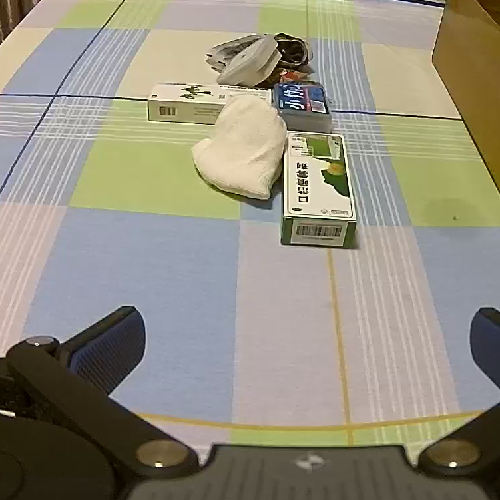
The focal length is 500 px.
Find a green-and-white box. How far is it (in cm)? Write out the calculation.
Pixel: (319, 202)
Edges: (283, 188), (351, 191)
Span in the image = sqrt((351 - 283)^2 + (191 - 188)^2) = 68 px
Real span: about 5.4 cm
Depth = focal length * real span / span in the image = 500 * 5.4 / 68 = 39.7 cm
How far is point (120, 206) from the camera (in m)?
0.39
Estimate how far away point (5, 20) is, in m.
1.51
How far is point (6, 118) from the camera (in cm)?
46.3
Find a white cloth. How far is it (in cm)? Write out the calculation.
Pixel: (238, 160)
Edges: (224, 190), (259, 98)
Span in the image = sqrt((259 - 224)^2 + (190 - 98)^2) = 98 px
Real span: about 8.4 cm
Depth = focal length * real span / span in the image = 500 * 8.4 / 98 = 42.9 cm
